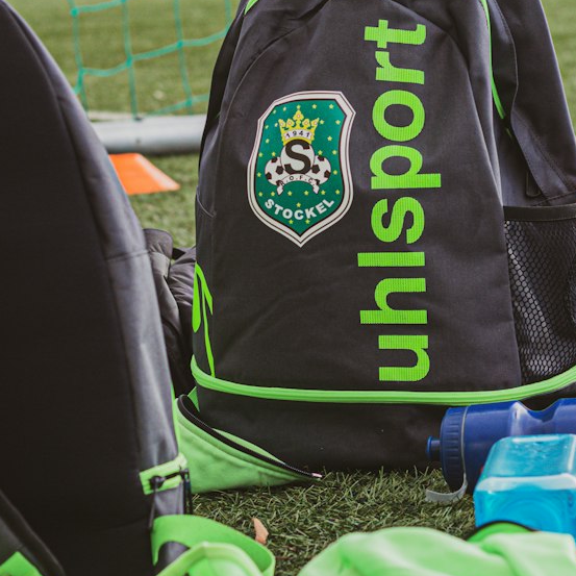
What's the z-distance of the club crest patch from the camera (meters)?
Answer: roughly 1.75 m
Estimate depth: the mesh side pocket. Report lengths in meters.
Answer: roughly 1.78 m
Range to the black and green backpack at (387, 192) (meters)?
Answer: roughly 1.73 m
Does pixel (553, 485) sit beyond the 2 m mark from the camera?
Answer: no
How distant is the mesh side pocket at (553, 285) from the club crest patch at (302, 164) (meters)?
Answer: roughly 0.21 m
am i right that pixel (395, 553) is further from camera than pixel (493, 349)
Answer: no
